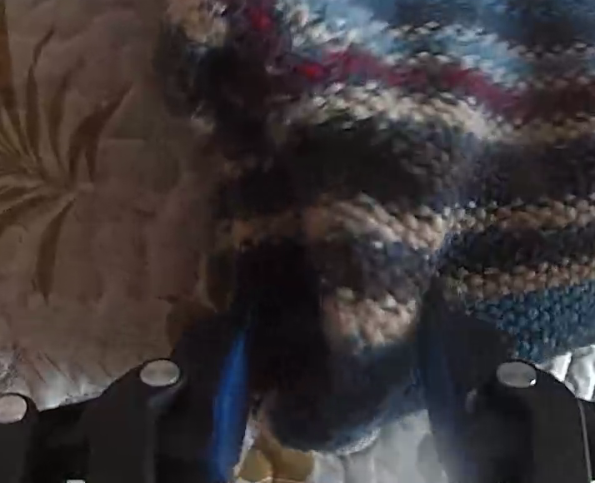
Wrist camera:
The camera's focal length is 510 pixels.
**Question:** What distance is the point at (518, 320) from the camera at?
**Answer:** ~0.131 meters

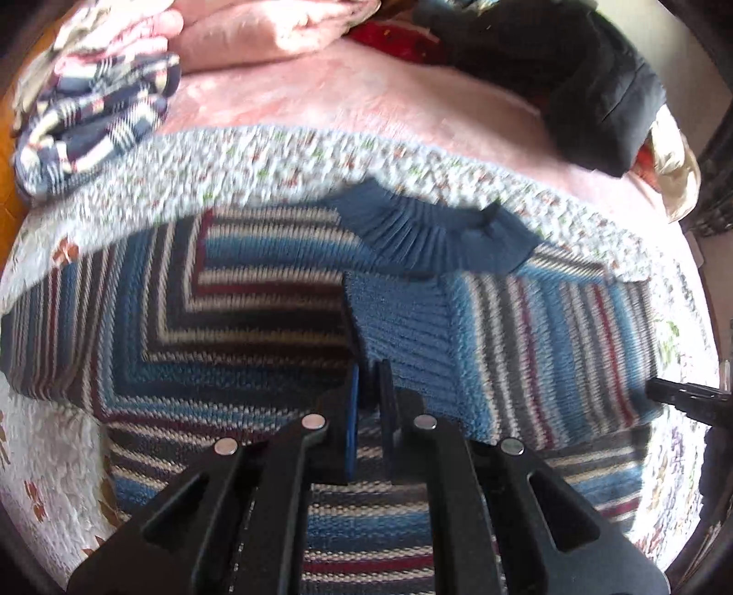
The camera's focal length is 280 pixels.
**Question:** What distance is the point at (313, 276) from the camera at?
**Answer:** ~0.196 meters

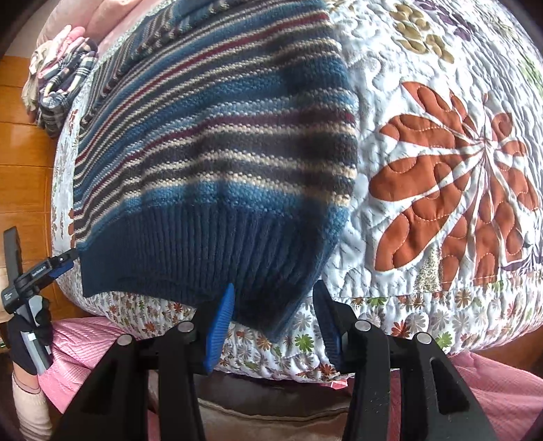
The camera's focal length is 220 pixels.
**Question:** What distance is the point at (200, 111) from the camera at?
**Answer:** ~0.169 meters

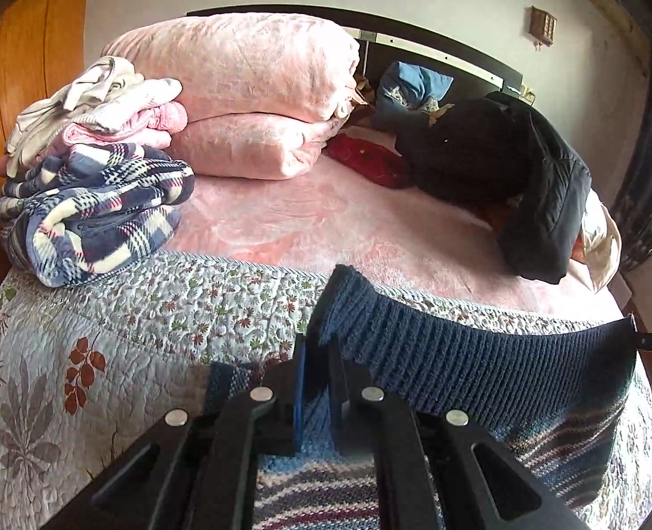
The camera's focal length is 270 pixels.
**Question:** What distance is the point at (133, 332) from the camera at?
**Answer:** ~0.261 meters

